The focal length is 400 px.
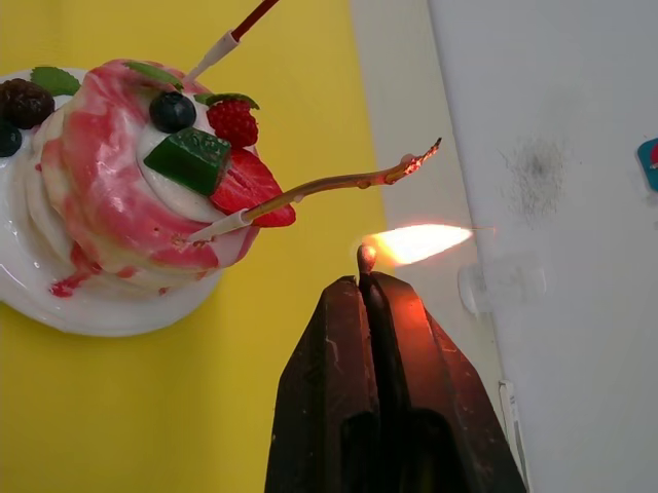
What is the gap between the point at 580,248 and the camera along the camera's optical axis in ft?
1.91

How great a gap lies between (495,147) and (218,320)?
0.60 meters

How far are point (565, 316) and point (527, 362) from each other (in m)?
0.09

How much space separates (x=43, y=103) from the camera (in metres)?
0.16

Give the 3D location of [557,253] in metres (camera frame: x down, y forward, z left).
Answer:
(0.016, 0.597, -0.342)

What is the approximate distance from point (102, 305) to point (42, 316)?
0.067ft

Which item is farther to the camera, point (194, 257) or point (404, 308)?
point (194, 257)

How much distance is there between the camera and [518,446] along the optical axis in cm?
57.2

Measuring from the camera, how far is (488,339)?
1.962 ft

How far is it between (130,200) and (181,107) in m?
0.04

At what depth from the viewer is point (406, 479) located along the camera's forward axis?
0.205 ft

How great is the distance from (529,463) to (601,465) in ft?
0.30

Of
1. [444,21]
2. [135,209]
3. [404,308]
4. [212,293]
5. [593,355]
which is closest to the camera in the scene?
[404,308]

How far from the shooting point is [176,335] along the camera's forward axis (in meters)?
0.20

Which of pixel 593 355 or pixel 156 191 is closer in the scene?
pixel 156 191

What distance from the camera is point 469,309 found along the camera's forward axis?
0.56 m

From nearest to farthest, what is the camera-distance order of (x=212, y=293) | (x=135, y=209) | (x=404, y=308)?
(x=404, y=308) < (x=135, y=209) < (x=212, y=293)

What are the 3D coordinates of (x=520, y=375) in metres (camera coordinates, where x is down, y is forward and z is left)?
(0.202, 0.605, -0.290)

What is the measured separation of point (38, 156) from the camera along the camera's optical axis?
0.14 meters

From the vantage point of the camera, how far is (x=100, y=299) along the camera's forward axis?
0.538 ft

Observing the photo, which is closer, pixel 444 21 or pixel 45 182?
pixel 45 182

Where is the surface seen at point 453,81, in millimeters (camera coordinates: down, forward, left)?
(-296, 736, -229)

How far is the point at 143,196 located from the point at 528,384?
0.63 m
